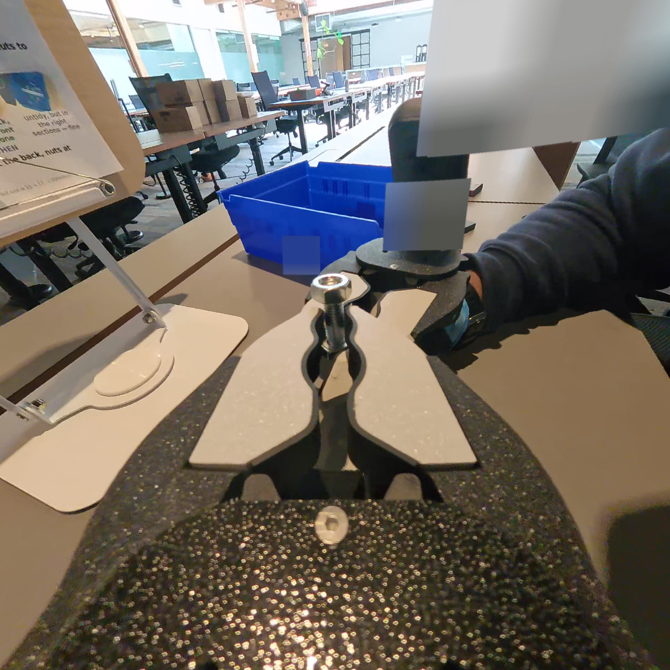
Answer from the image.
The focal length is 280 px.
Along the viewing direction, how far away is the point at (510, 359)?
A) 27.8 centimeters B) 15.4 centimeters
A

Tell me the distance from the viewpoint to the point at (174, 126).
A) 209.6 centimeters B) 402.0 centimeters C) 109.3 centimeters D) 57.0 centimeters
A

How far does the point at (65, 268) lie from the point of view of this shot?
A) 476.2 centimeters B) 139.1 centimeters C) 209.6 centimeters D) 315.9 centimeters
C

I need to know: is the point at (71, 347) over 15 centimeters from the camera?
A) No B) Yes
B

